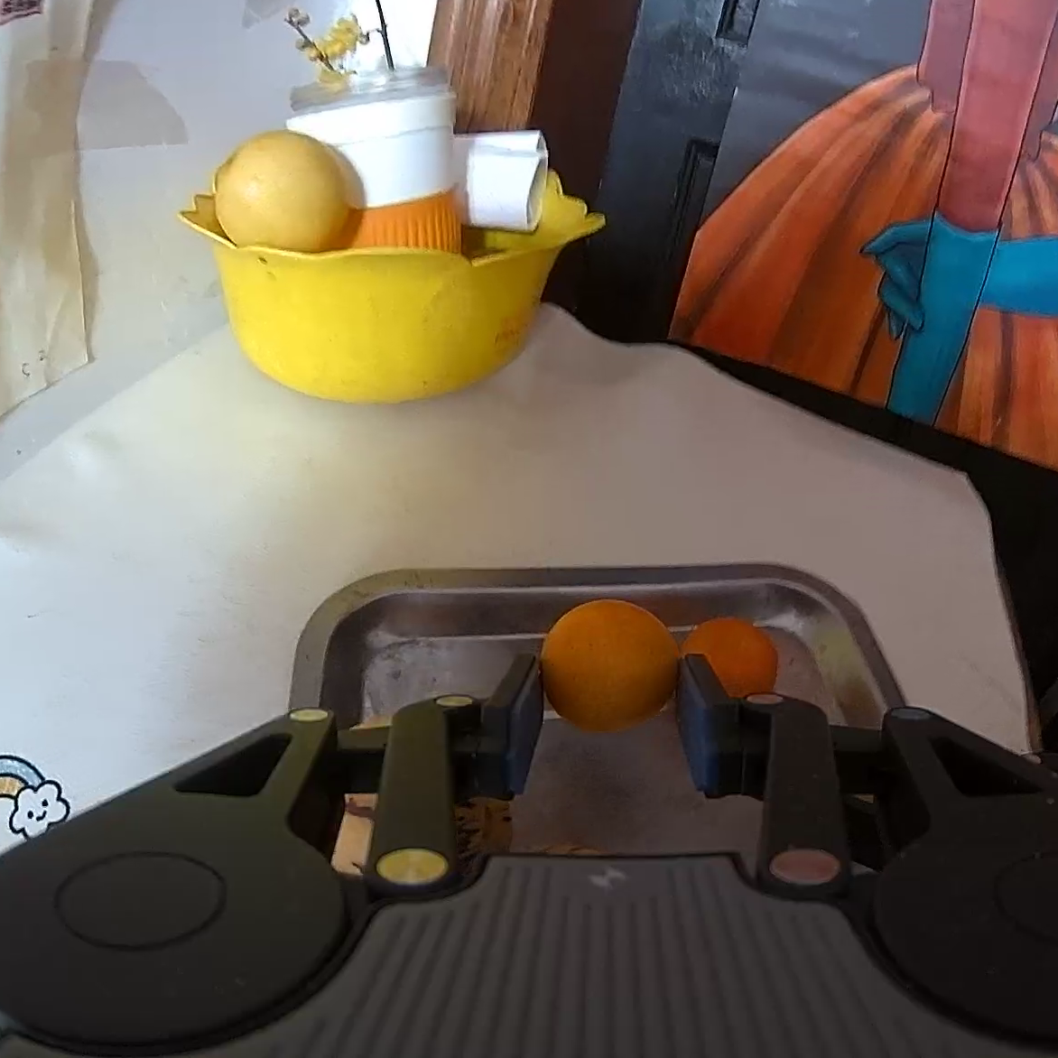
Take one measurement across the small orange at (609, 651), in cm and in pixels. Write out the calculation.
Actual size ≈ 3.0 cm
Edges: (609, 599), (609, 730)
Size in pixels = 730 − 599 = 131 px
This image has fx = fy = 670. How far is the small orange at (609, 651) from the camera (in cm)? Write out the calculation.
Distance from the camera = focal length × actual size / size in pixels = 670 × 3.0 / 131 = 15.3 cm
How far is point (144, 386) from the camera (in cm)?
29.4
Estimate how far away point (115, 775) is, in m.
0.15
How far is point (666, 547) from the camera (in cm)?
28.9
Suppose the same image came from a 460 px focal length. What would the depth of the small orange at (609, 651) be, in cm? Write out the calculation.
Distance from the camera = focal length × actual size / size in pixels = 460 × 3.0 / 131 = 10.5 cm
